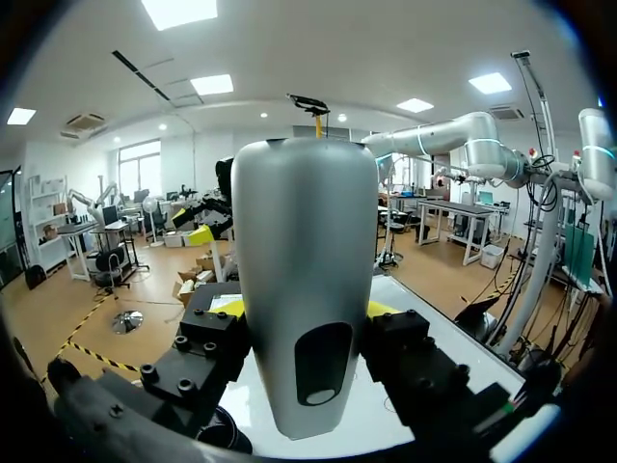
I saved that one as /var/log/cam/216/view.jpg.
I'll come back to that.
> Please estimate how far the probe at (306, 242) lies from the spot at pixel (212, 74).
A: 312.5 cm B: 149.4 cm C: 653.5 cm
A: 312.5 cm
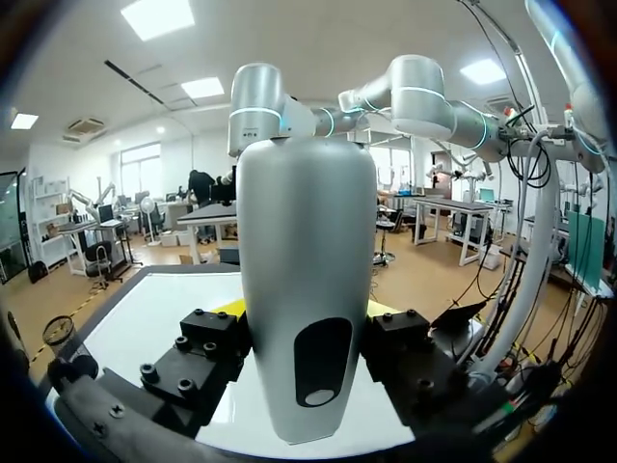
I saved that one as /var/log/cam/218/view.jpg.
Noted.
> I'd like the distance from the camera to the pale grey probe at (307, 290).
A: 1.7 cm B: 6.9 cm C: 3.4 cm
B: 6.9 cm
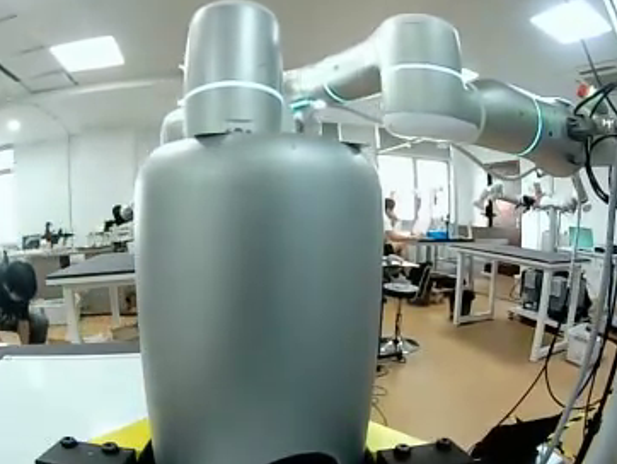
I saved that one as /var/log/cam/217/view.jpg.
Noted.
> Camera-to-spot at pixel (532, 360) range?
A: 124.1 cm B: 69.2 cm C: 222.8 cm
C: 222.8 cm
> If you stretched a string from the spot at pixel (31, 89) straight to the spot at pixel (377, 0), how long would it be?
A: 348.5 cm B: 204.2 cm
A: 348.5 cm
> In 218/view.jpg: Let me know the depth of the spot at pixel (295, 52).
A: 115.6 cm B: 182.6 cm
B: 182.6 cm
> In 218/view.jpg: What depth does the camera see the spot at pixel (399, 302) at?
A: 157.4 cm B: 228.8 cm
A: 157.4 cm
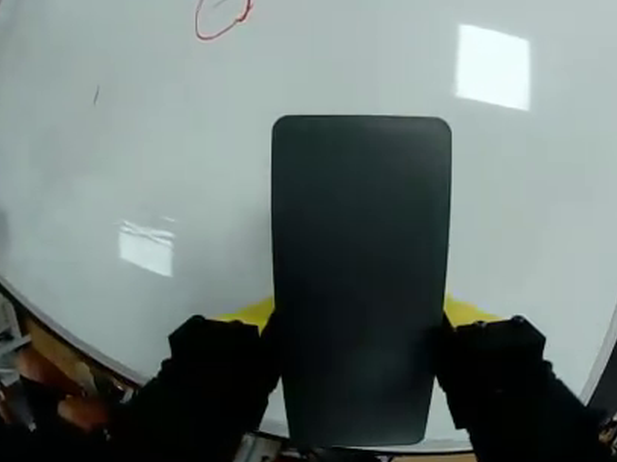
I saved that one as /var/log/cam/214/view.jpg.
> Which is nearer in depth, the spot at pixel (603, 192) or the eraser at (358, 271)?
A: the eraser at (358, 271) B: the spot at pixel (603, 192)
A: the eraser at (358, 271)
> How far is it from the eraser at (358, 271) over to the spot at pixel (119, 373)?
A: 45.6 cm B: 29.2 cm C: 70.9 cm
B: 29.2 cm
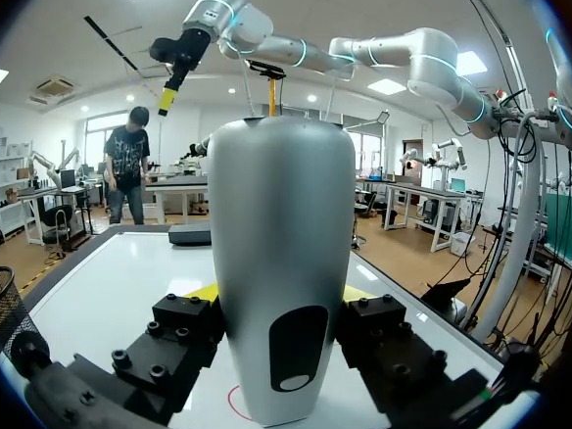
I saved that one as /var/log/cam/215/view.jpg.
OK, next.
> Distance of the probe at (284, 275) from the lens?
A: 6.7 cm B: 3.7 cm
A: 6.7 cm
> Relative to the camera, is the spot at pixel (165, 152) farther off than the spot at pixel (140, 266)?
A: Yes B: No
A: Yes
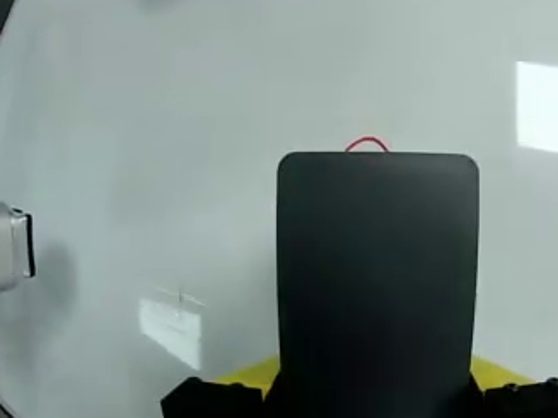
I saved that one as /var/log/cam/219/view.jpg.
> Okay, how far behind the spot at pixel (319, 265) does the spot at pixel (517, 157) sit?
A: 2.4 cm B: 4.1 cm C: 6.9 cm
C: 6.9 cm
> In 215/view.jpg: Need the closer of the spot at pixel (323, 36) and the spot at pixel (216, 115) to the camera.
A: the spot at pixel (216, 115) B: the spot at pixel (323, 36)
B: the spot at pixel (323, 36)
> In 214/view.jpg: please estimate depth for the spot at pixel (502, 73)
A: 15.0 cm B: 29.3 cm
A: 15.0 cm
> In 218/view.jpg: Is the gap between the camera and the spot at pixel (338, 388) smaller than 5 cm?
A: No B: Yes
A: No
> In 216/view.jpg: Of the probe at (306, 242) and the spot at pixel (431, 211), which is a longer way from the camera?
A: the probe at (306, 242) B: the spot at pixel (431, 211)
B: the spot at pixel (431, 211)
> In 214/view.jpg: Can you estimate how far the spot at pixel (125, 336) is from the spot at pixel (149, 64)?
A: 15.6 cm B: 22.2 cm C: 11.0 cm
B: 22.2 cm
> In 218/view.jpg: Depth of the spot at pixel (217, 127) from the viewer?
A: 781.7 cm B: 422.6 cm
B: 422.6 cm
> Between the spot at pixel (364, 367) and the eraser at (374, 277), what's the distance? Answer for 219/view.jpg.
2.3 cm
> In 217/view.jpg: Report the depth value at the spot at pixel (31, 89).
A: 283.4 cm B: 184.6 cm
A: 283.4 cm
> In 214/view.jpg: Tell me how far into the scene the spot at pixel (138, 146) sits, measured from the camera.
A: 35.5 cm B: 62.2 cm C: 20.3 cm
C: 20.3 cm
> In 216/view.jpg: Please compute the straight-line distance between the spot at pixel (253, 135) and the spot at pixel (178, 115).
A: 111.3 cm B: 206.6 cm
B: 206.6 cm
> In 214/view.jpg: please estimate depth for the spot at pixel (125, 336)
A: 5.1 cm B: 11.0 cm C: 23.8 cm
C: 23.8 cm
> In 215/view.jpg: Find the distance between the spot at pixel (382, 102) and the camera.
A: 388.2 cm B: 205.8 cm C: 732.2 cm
A: 388.2 cm
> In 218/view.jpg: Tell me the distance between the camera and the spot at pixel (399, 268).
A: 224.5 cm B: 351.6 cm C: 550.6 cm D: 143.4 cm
A: 224.5 cm
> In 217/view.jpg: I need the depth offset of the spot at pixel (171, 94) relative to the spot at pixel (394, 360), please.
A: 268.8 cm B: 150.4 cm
B: 150.4 cm
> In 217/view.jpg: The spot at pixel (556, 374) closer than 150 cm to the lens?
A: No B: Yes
A: No
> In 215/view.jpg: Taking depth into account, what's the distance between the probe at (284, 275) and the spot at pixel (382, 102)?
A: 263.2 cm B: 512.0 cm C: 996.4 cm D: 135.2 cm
B: 512.0 cm
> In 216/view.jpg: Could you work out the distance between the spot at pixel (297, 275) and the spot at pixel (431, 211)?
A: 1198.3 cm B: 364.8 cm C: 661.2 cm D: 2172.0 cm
C: 661.2 cm
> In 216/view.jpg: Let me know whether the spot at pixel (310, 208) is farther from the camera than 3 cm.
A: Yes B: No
A: Yes
